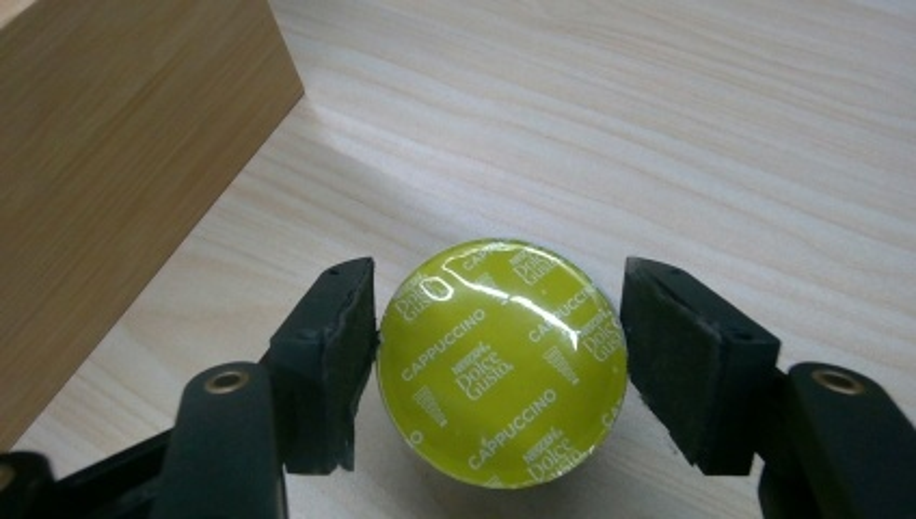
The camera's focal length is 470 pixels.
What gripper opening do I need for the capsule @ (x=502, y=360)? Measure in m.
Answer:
0.044m
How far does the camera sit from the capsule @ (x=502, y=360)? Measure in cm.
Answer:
8.4cm
